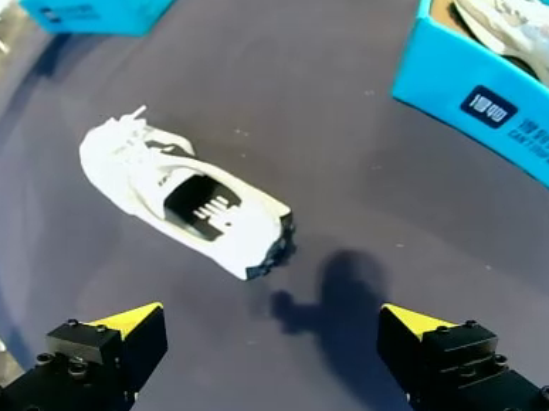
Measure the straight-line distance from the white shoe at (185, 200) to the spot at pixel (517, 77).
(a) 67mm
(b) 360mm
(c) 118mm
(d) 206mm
(b) 360mm
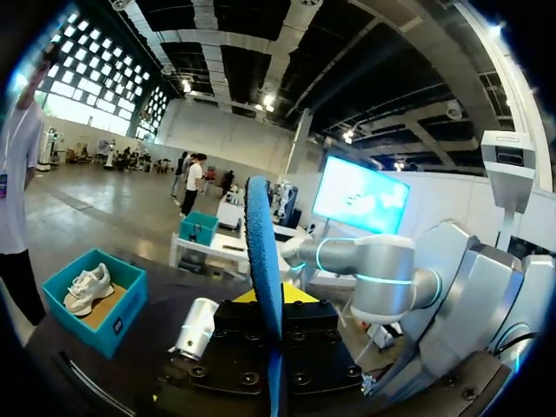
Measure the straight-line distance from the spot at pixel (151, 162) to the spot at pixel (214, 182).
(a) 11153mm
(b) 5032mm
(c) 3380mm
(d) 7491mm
(c) 3380mm
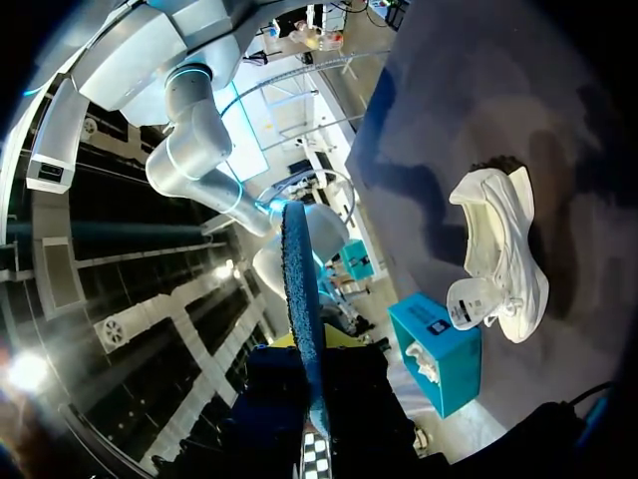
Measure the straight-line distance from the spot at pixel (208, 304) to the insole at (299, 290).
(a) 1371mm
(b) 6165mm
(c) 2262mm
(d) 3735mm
(b) 6165mm
